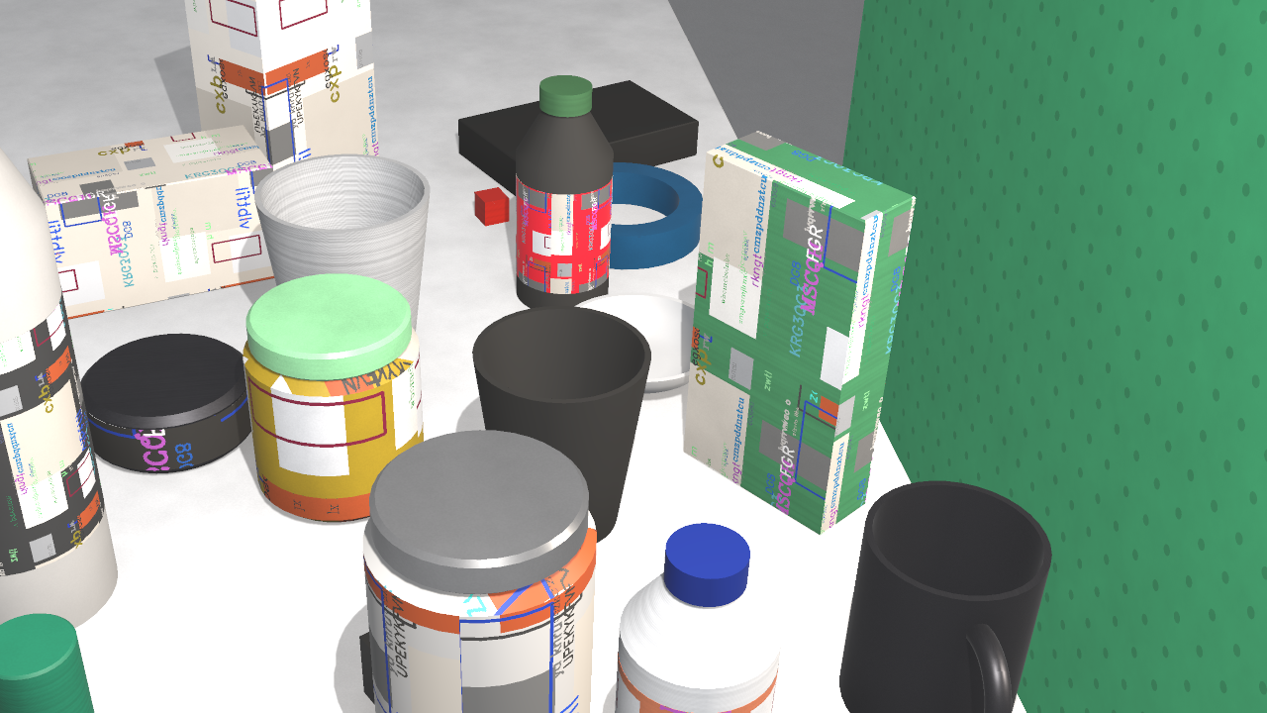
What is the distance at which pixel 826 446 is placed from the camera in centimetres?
68.2

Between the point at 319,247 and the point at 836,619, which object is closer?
the point at 836,619

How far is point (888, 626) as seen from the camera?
571 millimetres

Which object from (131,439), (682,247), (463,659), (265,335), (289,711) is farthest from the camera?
(682,247)

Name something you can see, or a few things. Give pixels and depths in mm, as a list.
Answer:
- cube (491, 206): 958 mm
- box (793, 325): 668 mm

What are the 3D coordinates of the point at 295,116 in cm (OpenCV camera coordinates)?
(-21.3, -15.1, 91.0)

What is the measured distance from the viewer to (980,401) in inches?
58.23

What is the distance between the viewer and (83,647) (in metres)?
0.63

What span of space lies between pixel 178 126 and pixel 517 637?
0.71m

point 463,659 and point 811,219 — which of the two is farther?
point 811,219

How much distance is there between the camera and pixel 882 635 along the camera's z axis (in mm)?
575

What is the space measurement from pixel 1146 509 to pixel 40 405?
2.855 feet

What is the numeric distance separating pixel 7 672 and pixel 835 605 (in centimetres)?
35.4

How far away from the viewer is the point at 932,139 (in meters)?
1.58

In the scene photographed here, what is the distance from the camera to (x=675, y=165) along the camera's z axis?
3.458 feet

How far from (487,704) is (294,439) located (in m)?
0.22

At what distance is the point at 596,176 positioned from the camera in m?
0.83

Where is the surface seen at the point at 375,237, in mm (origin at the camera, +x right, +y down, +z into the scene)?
(-130, -60, 731)
